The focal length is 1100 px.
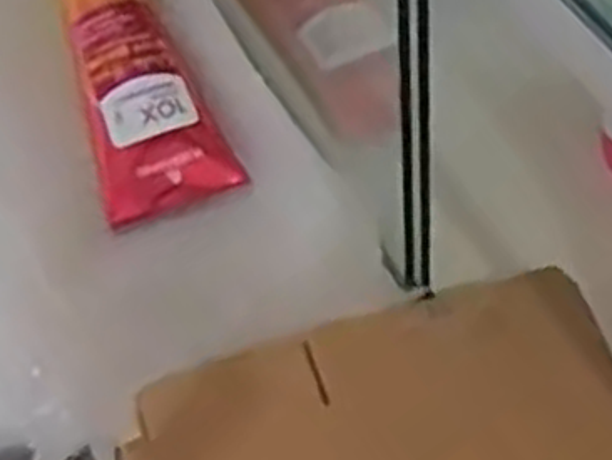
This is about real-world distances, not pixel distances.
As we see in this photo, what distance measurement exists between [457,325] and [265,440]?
0.334 feet

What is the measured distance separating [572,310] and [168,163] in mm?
227

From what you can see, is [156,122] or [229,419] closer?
[229,419]

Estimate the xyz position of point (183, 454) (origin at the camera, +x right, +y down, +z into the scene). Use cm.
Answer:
(-5.2, 9.5, 46.8)

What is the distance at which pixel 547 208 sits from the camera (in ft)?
1.992

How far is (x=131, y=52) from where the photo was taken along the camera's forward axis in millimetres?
616

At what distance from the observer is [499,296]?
504mm

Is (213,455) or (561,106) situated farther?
(561,106)

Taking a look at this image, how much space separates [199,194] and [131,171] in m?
0.041

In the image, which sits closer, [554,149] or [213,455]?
[213,455]

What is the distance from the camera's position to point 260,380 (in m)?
0.477

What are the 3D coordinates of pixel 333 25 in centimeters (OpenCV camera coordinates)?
(1.6, -11.5, 63.0)

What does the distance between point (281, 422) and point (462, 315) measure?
9.8 cm

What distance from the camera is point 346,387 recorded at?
1.547 feet

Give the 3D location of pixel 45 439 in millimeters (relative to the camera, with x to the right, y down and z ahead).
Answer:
(-326, 263, 1394)

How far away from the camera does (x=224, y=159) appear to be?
1.948 ft

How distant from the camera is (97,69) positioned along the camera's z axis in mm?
616

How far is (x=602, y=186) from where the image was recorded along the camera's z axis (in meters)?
0.595

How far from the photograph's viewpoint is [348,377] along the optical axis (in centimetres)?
47.5

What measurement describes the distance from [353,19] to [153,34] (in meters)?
0.113

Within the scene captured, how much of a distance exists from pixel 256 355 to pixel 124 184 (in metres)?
0.150
